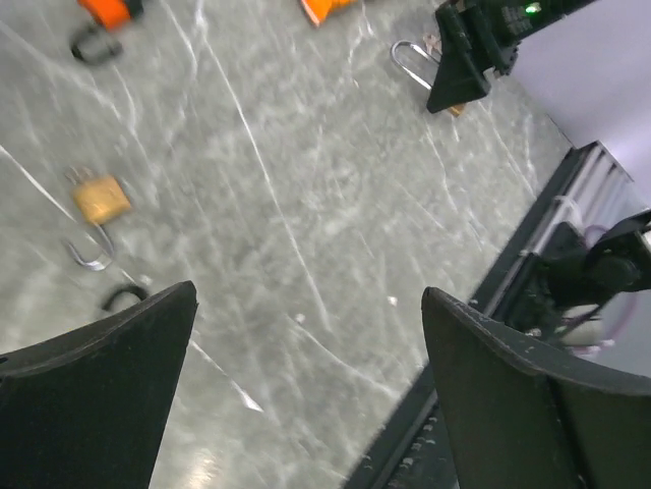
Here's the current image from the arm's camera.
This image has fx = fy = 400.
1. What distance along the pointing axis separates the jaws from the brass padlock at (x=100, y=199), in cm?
15.7 cm
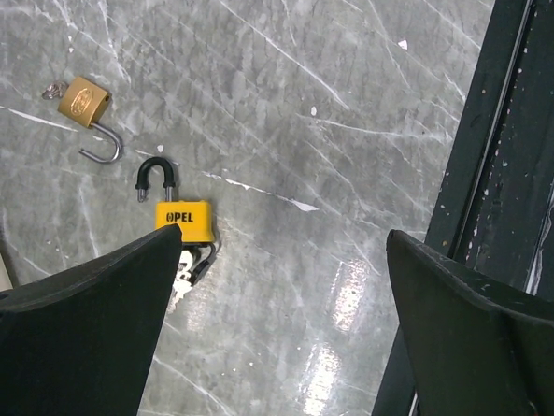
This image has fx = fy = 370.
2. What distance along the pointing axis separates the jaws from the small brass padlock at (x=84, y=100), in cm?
18.0 cm
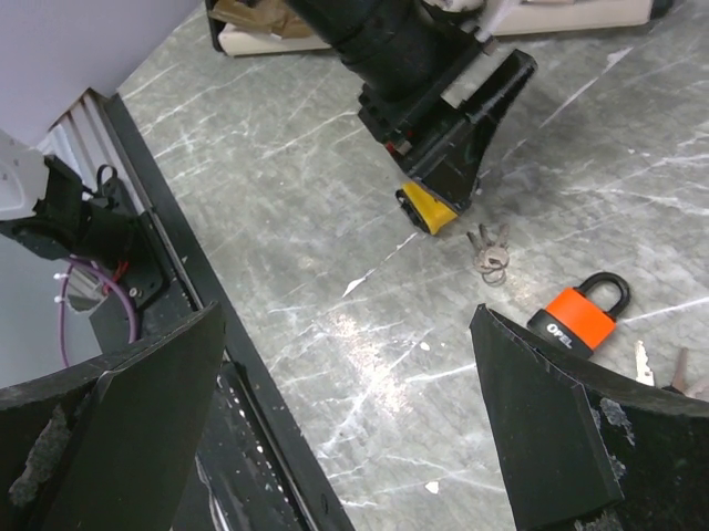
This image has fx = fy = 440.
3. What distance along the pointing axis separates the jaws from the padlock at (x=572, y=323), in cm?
8.3 cm
